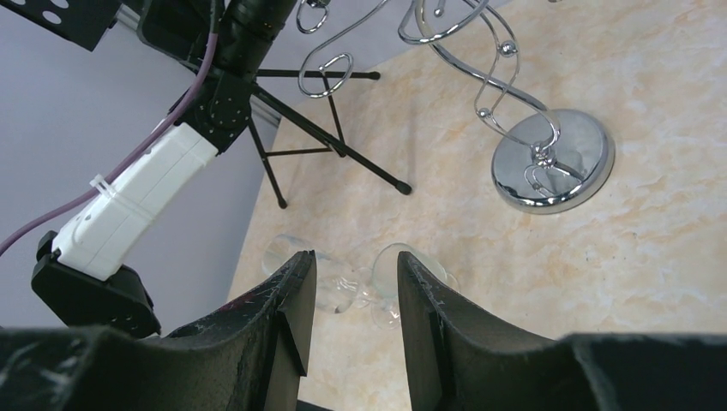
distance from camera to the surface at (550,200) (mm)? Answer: 450
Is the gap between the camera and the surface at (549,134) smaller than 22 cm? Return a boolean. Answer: false
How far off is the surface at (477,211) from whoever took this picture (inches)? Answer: 20.8
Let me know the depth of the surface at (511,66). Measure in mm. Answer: 593
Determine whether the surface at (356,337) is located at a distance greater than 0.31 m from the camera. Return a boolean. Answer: true
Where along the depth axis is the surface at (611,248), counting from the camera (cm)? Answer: 40.1
